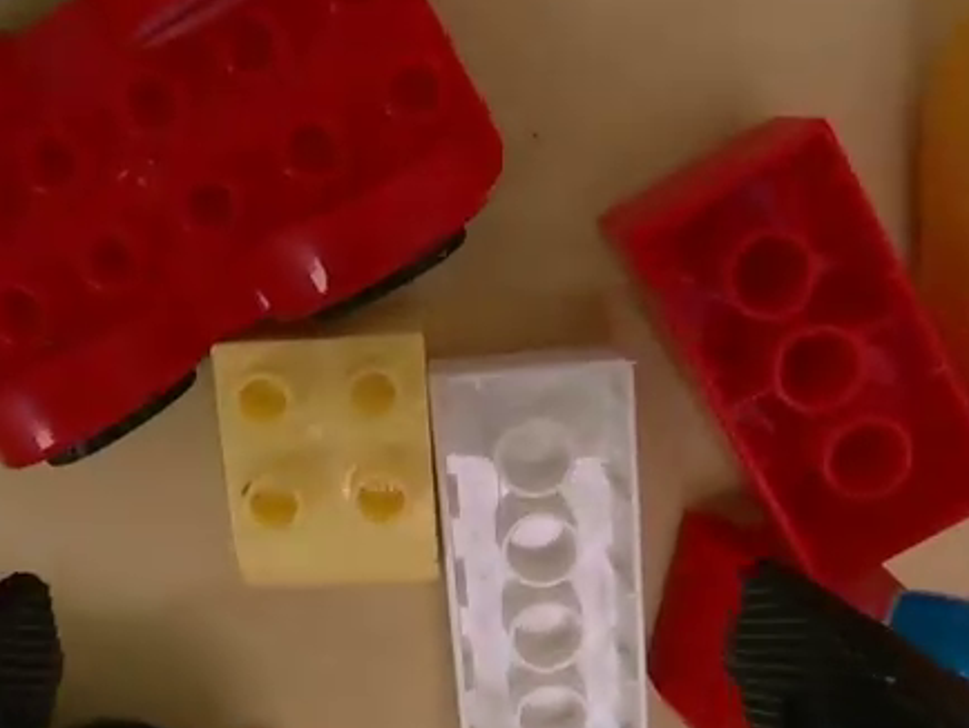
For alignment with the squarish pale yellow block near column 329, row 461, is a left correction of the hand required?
yes
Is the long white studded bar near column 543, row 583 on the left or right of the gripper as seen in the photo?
The side of the gripper that the long white studded bar near column 543, row 583 is on is the right.
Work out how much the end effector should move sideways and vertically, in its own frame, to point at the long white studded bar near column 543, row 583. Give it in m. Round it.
In the end effector's frame, pointing the fingers straight at the long white studded bar near column 543, row 583 calls for a shift of 0.02 m to the right and 0.03 m down.
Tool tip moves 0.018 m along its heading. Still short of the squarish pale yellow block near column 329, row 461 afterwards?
yes
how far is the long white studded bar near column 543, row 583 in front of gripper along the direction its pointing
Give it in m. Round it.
The remaining forward travel before the fingers are even with the long white studded bar near column 543, row 583 is 0.04 m.
